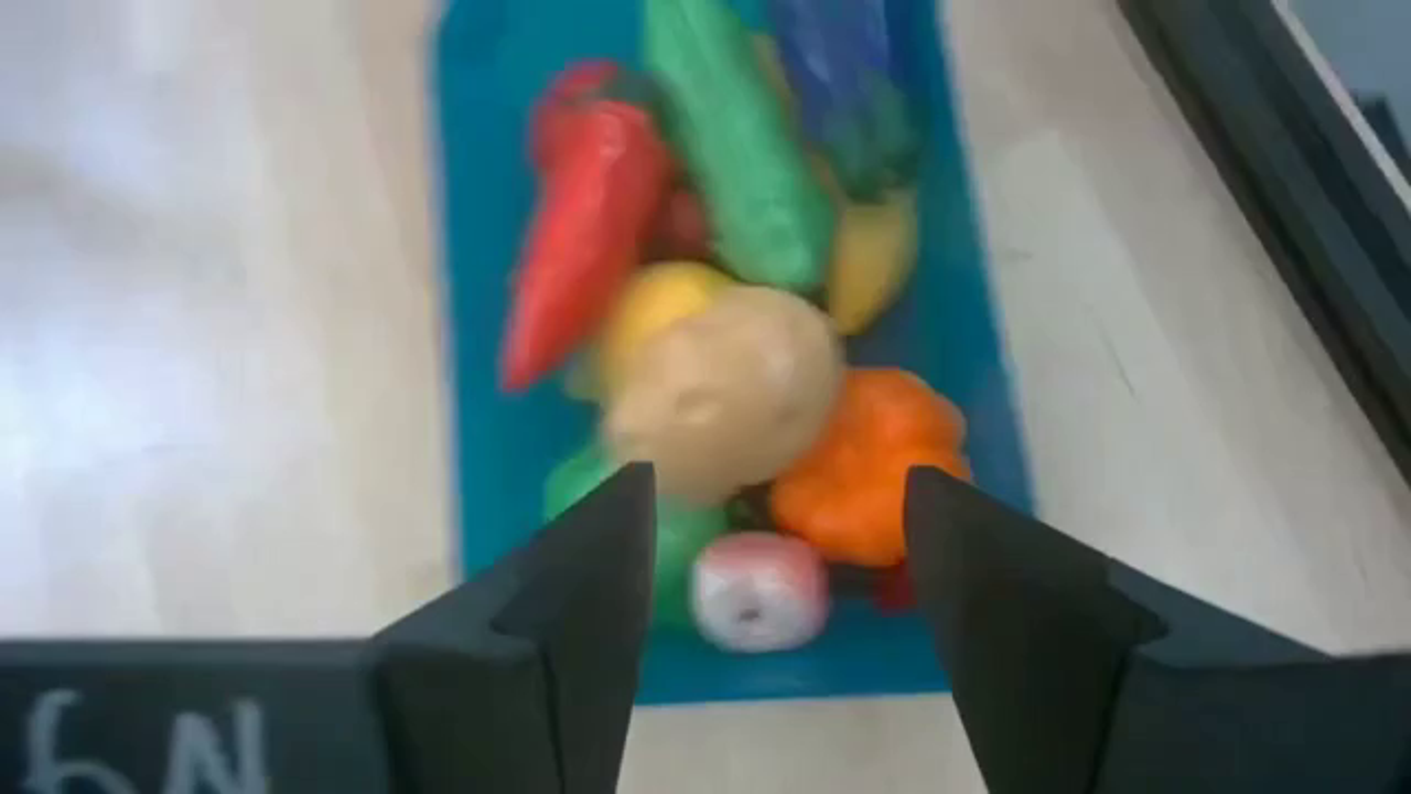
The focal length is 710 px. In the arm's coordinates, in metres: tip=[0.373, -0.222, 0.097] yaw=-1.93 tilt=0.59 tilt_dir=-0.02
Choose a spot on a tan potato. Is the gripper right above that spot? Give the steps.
Tan potato: at (717, 409)
Where the gripper would land: (810, 521)
Offset right in the picture ≈ -0.016 m
Offset up in the picture ≈ 0.023 m
Picture right, in the arm's axes = (cos(yaw), sin(yaw)) = (cos(-1.93), sin(-1.93)) = (-0.352, -0.936)
Picture up, in the arm's axes = (-sin(yaw), cos(yaw)) = (0.936, -0.352)
Move = offset right × picture right + offset up × picture up = -0.016 × (-0.352, -0.936) + 0.023 × (0.936, -0.352) = (0.027, 0.007) m
Goal = tip + move = (0.373, -0.222) + (0.027, 0.007) = (0.400, -0.215) m
Length of the move = √(0.027² + 0.007²) = 0.028 m
Lined up (within 0.02 m)? 0.028 ≥ 0.02, so no
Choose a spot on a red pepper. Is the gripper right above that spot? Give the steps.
Red pepper: at (578, 210)
Where the gripper would land: (810, 521)
Offset right in the picture ≈ -0.051 m
Offset up in the picture ≈ 0.073 m
Picture right, in the arm's axes = (cos(yaw), sin(yaw)) = (cos(-1.93), sin(-1.93)) = (-0.352, -0.936)
Picture up, in the arm's axes = (-sin(yaw), cos(yaw)) = (0.936, -0.352)
Move = offset right × picture right + offset up × picture up = -0.051 × (-0.352, -0.936) + 0.073 × (0.936, -0.352) = (0.086, 0.022) m
Goal = tip + move = (0.373, -0.222) + (0.086, 0.022) = (0.459, -0.200) m
Length of the move = √(0.086² + 0.022²) = 0.089 m
Lined up (within 0.02 m)? 0.089 ≥ 0.02, so no
